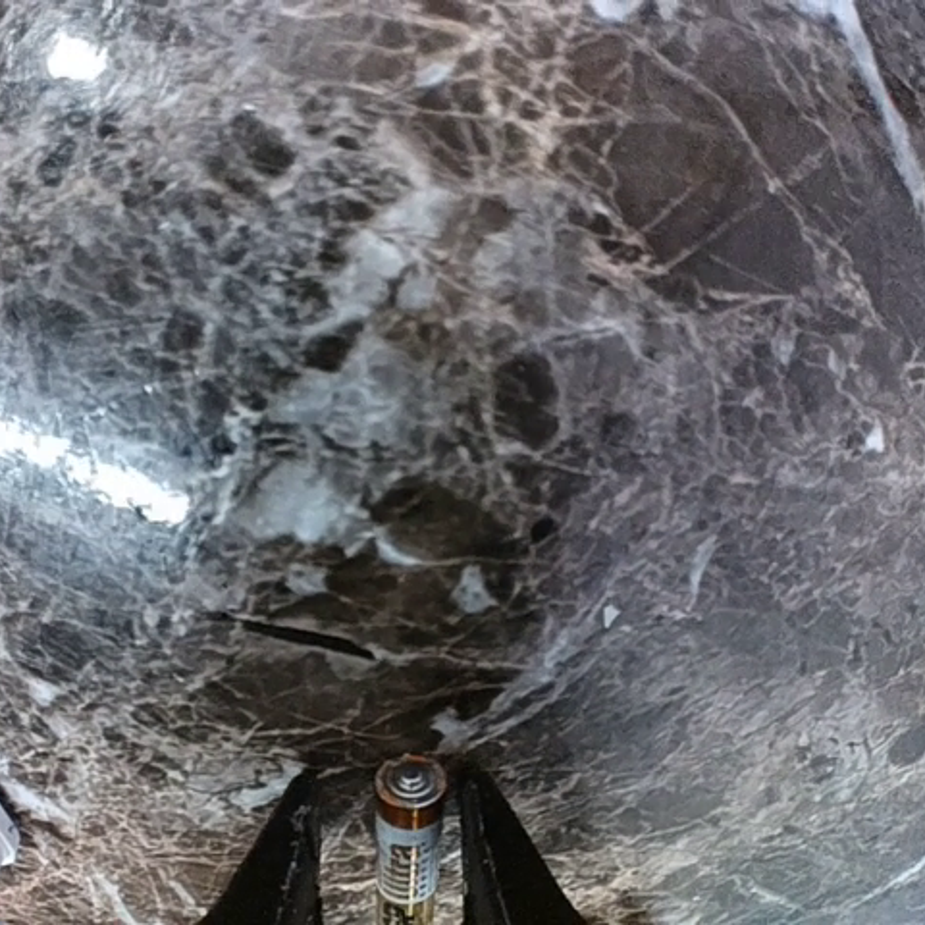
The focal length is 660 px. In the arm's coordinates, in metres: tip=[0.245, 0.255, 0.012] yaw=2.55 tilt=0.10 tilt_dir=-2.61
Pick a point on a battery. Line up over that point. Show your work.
Battery: at (409, 781)
Spot straight below the gripper: (391, 798)
Gap right in the image ≈ 0.003 m
Gap up in the image ≈ 0.007 m
Image right, in the arm's axes = (cos(yaw), sin(yaw)) = (cos(2.55), sin(2.55)) = (-0.830, 0.558)
Image up, in the arm's axes = (-sin(yaw), cos(yaw)) = (-0.558, -0.830)
Move = gap right × image right + gap up × image up = 0.003 × (-0.830, 0.558) + 0.007 × (-0.558, -0.830) = (-0.006, -0.004) m
New position = tip + move = (0.245, 0.255) + (-0.006, -0.004) = (0.239, 0.251) m
Length of the move = √((-0.006)² + (-0.004)²) = 0.007 m
Lined up before the move (within 0.02 m)? 0.007 < 0.02, so yes
